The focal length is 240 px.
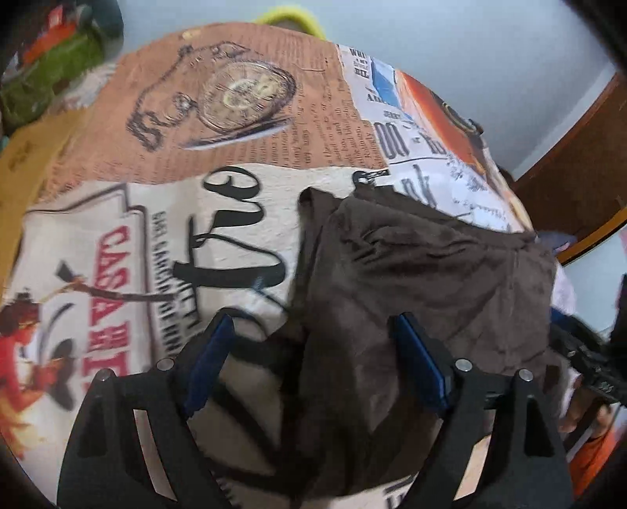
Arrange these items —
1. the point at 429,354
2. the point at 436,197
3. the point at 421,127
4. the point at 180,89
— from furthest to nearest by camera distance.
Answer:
the point at 421,127, the point at 180,89, the point at 436,197, the point at 429,354

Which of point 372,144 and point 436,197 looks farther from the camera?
point 372,144

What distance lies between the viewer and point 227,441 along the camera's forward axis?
84 millimetres

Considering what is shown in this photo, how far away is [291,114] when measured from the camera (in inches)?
9.34

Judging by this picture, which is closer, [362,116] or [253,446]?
[253,446]

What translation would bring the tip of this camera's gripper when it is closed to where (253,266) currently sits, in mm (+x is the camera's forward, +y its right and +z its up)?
(16, -38, 27)

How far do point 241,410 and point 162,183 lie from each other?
0.217 meters

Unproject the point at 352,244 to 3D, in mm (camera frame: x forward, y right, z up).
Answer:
(131, 21, 5)

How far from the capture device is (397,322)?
10.1 cm

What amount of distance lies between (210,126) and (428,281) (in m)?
0.270

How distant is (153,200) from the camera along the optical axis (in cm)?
19.1

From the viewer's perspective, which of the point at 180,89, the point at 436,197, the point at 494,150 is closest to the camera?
the point at 436,197

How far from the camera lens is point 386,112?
288 millimetres

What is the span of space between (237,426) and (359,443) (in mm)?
58

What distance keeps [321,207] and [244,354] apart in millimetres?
98

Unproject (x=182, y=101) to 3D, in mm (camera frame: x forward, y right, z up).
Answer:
(231, -172, 196)

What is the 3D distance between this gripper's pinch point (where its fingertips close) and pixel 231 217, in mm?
95

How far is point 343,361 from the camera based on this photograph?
97 millimetres

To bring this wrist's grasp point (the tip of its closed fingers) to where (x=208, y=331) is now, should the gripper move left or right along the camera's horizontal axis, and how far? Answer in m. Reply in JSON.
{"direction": "left", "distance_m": 0.043}

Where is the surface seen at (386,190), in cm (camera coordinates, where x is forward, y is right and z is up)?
(18.6, 5.9, 5.1)

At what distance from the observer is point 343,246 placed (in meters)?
0.130

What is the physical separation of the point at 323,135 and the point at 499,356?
25.3 centimetres

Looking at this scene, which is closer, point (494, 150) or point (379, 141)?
point (379, 141)

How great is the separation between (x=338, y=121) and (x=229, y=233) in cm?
18.6

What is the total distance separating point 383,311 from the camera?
11.4 centimetres

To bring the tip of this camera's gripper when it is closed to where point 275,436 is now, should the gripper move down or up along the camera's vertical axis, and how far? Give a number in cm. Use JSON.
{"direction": "down", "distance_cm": 5.4}

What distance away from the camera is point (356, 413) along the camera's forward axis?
85 mm
